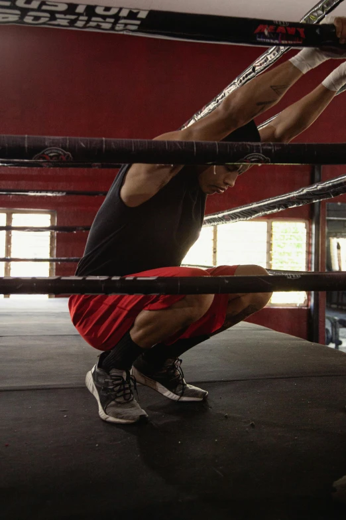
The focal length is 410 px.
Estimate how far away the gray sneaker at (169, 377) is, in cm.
115.7
